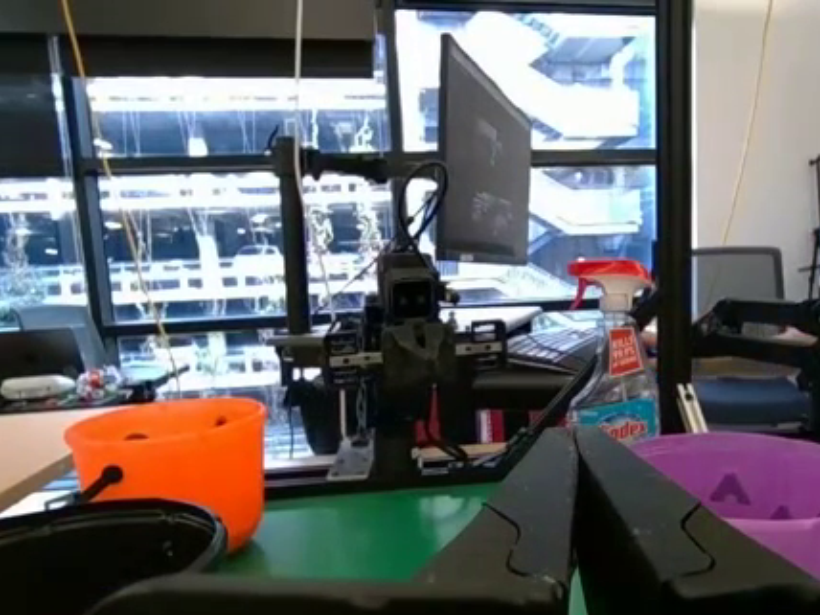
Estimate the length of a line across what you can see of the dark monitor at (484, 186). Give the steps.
True span ≈ 34.0 cm
Edge pixels: (483, 257), (486, 75)
Span in pixels = √((486 - 483)² + (257 - 75)²) = 182 px
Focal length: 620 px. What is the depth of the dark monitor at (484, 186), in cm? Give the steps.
Distance from the camera = focal length · true span / span in pixels = 620 · 34.0 / 182 = 115.8 cm
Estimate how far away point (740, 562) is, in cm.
6.1
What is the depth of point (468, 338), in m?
1.127
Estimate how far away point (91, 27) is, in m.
2.969
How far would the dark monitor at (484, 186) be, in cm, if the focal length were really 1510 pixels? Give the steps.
Distance from the camera = focal length · true span / span in pixels = 1510 · 34.0 / 182 = 282.1 cm
